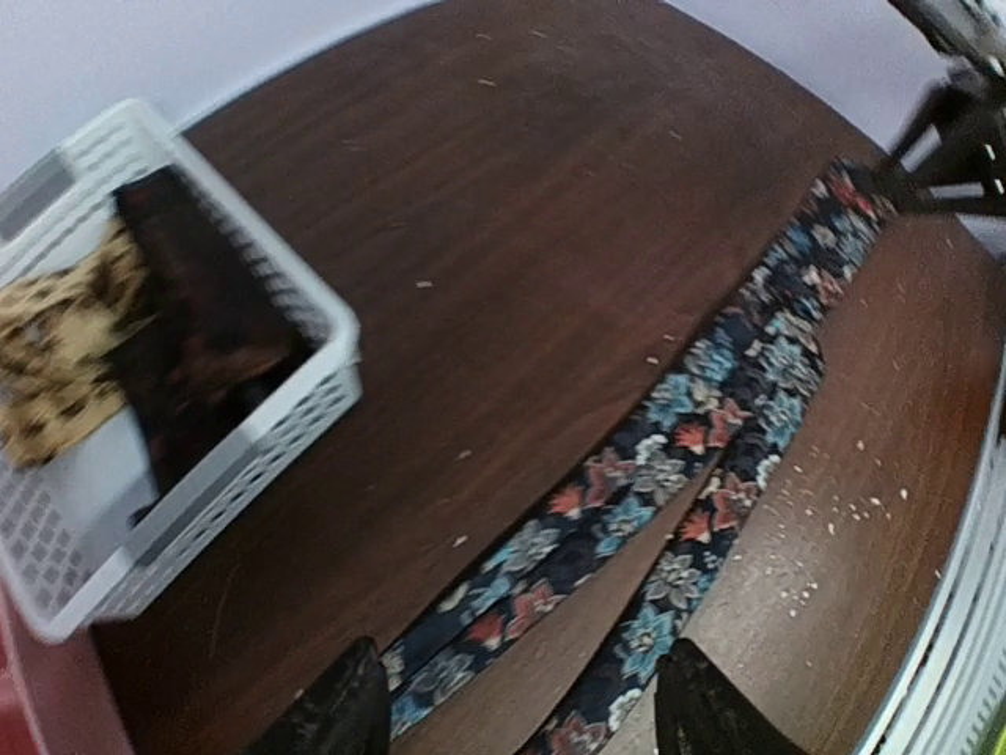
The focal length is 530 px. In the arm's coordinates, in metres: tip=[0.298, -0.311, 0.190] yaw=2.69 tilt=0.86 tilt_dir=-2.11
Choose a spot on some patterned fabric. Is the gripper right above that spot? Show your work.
Patterned fabric: at (739, 392)
Spot straight below the gripper: (488, 640)
Gap right in the image ≈ 0.155 m
Gap up in the image ≈ 0.143 m
Image right, in the arm's axes = (cos(yaw), sin(yaw)) = (cos(2.69), sin(2.69)) = (-0.900, 0.436)
Image up, in the arm's axes = (-sin(yaw), cos(yaw)) = (-0.436, -0.900)
Move = gap right × image right + gap up × image up = 0.155 × (-0.900, 0.436) + 0.143 × (-0.436, -0.900) = (-0.202, -0.061) m
Goal = tip + move = (0.298, -0.311) + (-0.202, -0.061) = (0.096, -0.372) m
Length of the move = √((-0.202)² + (-0.061)²) = 0.211 m
Lined up (within 0.02 m)? 0.211 ≥ 0.02, so no
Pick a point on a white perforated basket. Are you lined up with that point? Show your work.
White perforated basket: at (79, 567)
Spot straight below the gripper: (488, 640)
Gap right in the image ≈ -0.229 m
Gap up in the image ≈ 0.010 m
Image right, in the arm's axes = (cos(yaw), sin(yaw)) = (cos(2.69), sin(2.69)) = (-0.900, 0.436)
Image up, in the arm's axes = (-sin(yaw), cos(yaw)) = (-0.436, -0.900)
Move = gap right × image right + gap up × image up = -0.229 × (-0.900, 0.436) + 0.010 × (-0.436, -0.900) = (0.202, -0.109) m
Goal = tip + move = (0.298, -0.311) + (0.202, -0.109) = (0.500, -0.420) m
Length of the move = √(0.202² + (-0.109)²) = 0.230 m
Lined up (within 0.02 m)? 0.230 ≥ 0.02, so no
